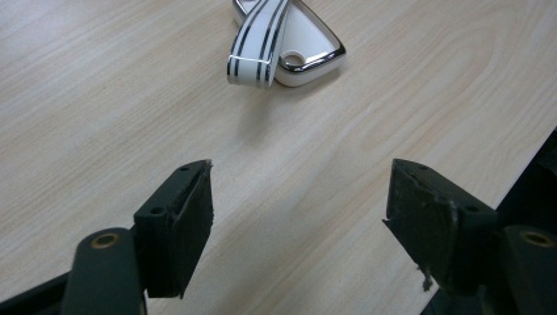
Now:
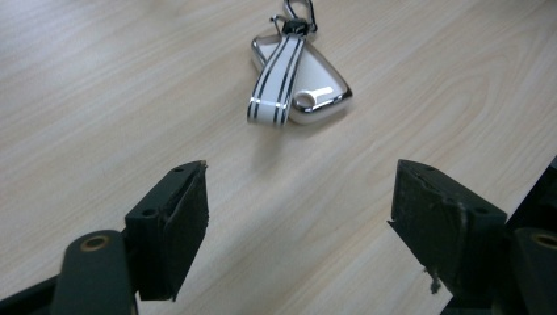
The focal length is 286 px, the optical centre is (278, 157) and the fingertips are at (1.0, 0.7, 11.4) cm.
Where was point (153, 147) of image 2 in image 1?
[129, 118]
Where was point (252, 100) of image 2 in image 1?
[231, 56]
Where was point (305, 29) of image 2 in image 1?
out of view
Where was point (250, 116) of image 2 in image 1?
[230, 74]
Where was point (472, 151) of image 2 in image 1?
[477, 110]
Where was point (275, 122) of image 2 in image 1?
[258, 81]
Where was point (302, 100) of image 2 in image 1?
[291, 60]
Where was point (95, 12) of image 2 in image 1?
out of view
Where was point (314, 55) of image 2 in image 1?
[302, 11]
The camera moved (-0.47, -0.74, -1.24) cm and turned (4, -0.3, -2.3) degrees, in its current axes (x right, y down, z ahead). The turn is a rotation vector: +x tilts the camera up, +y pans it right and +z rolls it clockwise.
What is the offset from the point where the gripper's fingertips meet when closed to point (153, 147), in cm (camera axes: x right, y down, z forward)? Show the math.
Match in image 1: (129, 118)
Lens distortion: small
Without the rotation = (129, 118) rotated by (-4, 0.3, 2.3) degrees = (133, 132)
Shift in x = 133 - 153 = -20 px
Pixels from centre = 133 - 278 = -145 px
Depth = (focal length · move right - pixels from centre · move ahead) / shift = (286 · (-0.47) - (-145) · (-1.24)) / (-20) = (-134.42 - 179.8) / (-20) = -314.22 / (-20) = 15.7 cm
Right of the camera = (x - centre x) · depth / focal length = (153 - 278) · 15.7 / 286 = -6.9 cm
Down from the camera = (y - centre y) · depth / focal length = (147 - 157) · 15.7 / 286 = -0.5 cm
From the fingertips = (right, down, depth) - fingertips = (-6.9, -0.5, 15.7) - (1.0, 0.7, 11.4) = (-7.9, -1.2, 4.3) cm
If I closed now, would that point be between the fingertips? no
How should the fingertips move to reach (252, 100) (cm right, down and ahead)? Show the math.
Match in image 1: (231, 56)
Lens distortion: small
Without the rotation = (231, 56) rotated by (-4, 0.3, 2.3) degrees = (237, 76)
Shift in y = 76 - 100 = -24 px
Pixels from centre = 76 - 157 = -81 px
Depth = (focal length · move down - pixels from centre · move ahead) / shift = (286 · (-0.74) - (-81) · (-1.24)) / (-24) = (-211.64 - 100.44) / (-24) = -312.08 / (-24) = 13.0 cm
Right of the camera = (x - centre x) · depth / focal length = (252 - 278) · 13.0 / 286 = -1.2 cm
Down from the camera = (y - centre y) · depth / focal length = (100 - 157) · 13.0 / 286 = -2.6 cm
From the fingertips = (right, down, depth) - fingertips = (-1.2, -2.6, 13.0) - (1.0, 0.7, 11.4) = (-2.2, -3.3, 1.6) cm
If I closed now, would that point be between the fingertips? no
